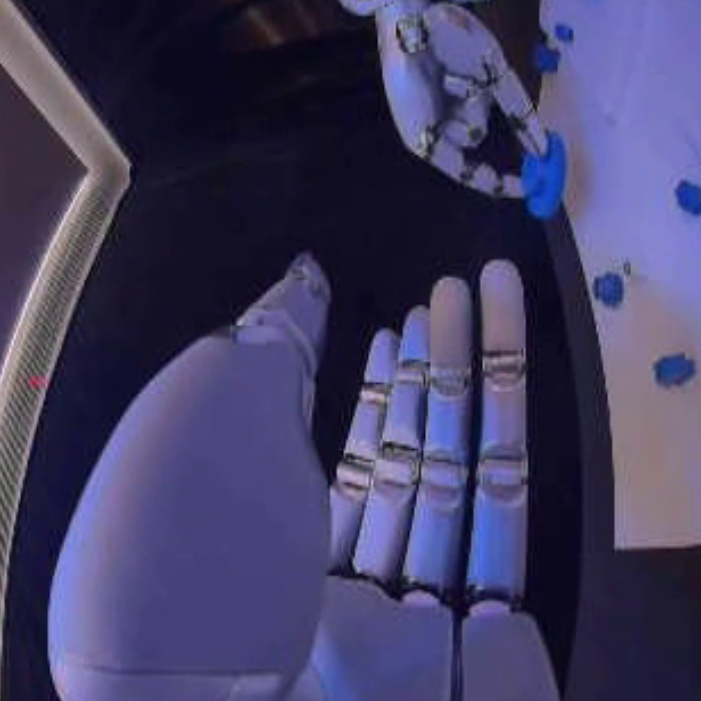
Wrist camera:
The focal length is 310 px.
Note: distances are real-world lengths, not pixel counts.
**Straight-line distance, pixel column 64, row 108 to pixel column 42, row 401?**
131.4 cm.

**Pixel column 99, row 344: less than 50 cm from camera? Reply YES or NO.**
NO.

**Is pixel column 135, row 212 nearer than 170 cm to the camera or not? Reply YES or NO.**
YES.

**I'd like the distance from the camera to pixel column 42, row 401.**
81.3 cm.

